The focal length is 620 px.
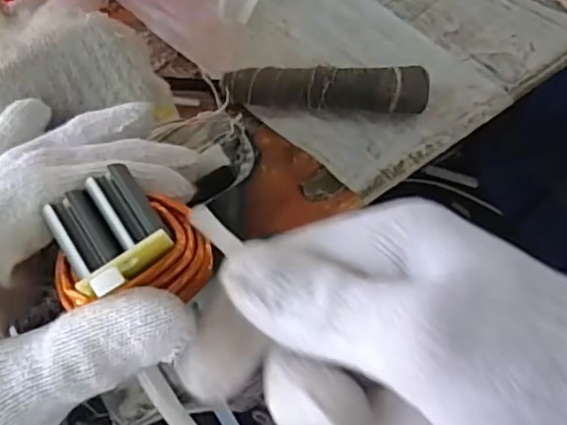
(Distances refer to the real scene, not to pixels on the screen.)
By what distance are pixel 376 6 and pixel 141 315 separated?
324 mm

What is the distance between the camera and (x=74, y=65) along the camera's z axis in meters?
0.299

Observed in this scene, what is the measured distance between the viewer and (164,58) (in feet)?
1.399

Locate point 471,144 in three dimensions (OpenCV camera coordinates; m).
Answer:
(0.377, -0.136, 1.232)

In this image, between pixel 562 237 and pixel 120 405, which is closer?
pixel 120 405

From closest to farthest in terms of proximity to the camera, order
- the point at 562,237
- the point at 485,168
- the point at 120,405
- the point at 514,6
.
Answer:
the point at 120,405 → the point at 514,6 → the point at 562,237 → the point at 485,168

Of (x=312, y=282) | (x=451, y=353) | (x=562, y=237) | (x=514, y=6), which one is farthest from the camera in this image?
(x=562, y=237)

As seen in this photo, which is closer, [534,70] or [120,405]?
[120,405]

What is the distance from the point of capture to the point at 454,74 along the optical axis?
0.413 metres

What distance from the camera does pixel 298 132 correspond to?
40.8 cm

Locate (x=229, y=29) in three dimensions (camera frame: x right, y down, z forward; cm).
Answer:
(-3.8, -12.8, 43.4)

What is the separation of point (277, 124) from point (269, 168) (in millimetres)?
32

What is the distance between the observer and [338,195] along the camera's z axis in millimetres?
394

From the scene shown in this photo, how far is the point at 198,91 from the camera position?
41.7cm

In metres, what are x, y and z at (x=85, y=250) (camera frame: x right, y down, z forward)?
(-0.062, 0.012, 0.197)

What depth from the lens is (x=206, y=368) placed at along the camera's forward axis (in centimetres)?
20.3

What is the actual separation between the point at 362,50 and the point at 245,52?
81mm

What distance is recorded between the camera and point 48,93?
0.294m

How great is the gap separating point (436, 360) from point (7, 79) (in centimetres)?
24.4

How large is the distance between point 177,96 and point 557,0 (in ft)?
0.898

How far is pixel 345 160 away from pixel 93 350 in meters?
0.242

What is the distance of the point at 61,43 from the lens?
304mm

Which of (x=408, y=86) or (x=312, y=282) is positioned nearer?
(x=312, y=282)
